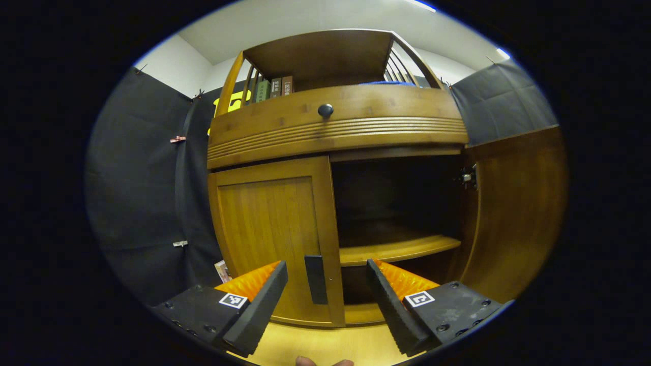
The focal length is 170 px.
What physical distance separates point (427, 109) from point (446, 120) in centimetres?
4.7

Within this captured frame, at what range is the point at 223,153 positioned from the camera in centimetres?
29.2

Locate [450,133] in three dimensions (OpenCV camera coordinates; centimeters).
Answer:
(23.8, -11.3, 22.4)

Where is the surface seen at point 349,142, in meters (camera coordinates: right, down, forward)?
(0.041, -0.081, 0.257)

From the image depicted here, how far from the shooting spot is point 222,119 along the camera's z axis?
0.982 feet

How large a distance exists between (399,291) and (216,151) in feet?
1.305

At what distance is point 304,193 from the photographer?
0.908ft

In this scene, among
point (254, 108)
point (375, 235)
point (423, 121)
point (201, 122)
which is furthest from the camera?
point (201, 122)

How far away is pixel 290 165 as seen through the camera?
277 mm

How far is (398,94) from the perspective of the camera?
24.2 centimetres

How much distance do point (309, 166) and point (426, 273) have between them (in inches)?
20.45

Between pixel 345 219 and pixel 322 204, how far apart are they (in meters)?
0.361

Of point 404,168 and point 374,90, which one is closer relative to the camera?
point 374,90

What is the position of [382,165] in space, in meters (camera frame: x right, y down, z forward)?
(0.225, -0.088, 0.595)

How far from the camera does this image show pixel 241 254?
0.298 m

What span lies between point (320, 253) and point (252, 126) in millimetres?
307

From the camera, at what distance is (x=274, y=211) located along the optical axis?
285mm

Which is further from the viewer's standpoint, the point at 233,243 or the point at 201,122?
the point at 201,122

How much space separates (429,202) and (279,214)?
1.314 ft

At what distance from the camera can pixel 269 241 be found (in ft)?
0.945

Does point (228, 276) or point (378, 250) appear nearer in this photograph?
point (378, 250)

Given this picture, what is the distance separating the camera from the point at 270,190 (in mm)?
286

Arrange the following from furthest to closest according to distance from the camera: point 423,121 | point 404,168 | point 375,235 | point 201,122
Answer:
point 201,122
point 404,168
point 375,235
point 423,121
